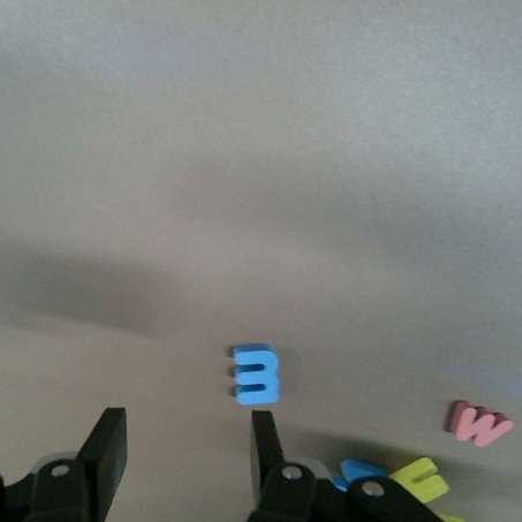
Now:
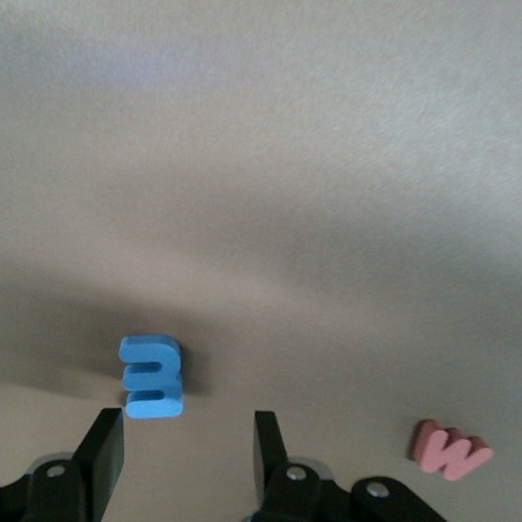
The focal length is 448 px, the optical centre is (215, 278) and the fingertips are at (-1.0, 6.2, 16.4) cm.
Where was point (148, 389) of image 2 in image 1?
[255, 383]
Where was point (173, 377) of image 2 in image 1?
[273, 374]
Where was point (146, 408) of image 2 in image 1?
[254, 397]
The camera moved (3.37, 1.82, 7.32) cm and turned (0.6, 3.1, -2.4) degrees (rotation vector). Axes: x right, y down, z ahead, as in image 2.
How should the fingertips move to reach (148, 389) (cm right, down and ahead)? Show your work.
Match in image 1: (255, 383)
Lens distortion: small
Corrected for the turn = (255, 383) rotated by (-0.6, -3.1, 2.4) degrees = (226, 389)
Disparity in x = 226 - 148 = 78 px
Pixels from centre = 226 - 215 = 11 px
Depth = (focal length × move right - pixels from centre × move ahead) / disparity = (448 × 3.37 - 11 × 7.32) / 78 = (1509.76 - 80.52) / 78 = 1429.24 / 78 = 18.3 cm
Right of the camera = (x - centre x) × depth / focal length = (148 - 215) × 18.3 / 448 = -2.7 cm
Down from the camera = (y - centre y) × depth / focal length = (389 - 278) × 18.3 / 448 = 4.5 cm
From the fingertips = (right, down, depth) - fingertips = (-2.7, 4.5, 18.3) - (-1.0, 6.2, 16.4) = (-1.7, -1.7, 1.9) cm
Between the fingers? no
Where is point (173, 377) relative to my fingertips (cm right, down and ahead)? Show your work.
Match in image 1: (273, 374)
Lens distortion: small
Corrected for the turn = (273, 374) rotated by (-0.6, -3.1, 2.4) degrees = (244, 380)
Disparity in x = 244 - 173 = 71 px
Pixels from centre = 244 - 215 = 29 px
Depth = (focal length × move right - pixels from centre × move ahead) / disparity = (448 × 3.37 - 29 × 7.32) / 71 = (1509.76 - 212.28) / 71 = 1297.48 / 71 = 18.3 cm
Right of the camera = (x - centre x) × depth / focal length = (173 - 215) × 18.3 / 448 = -1.7 cm
Down from the camera = (y - centre y) × depth / focal length = (377 - 278) × 18.3 / 448 = 4.0 cm
From the fingertips = (right, down, depth) - fingertips = (-1.7, 4.0, 18.3) - (-1.0, 6.2, 16.4) = (-0.7, -2.2, 1.9) cm
Between the fingers? no
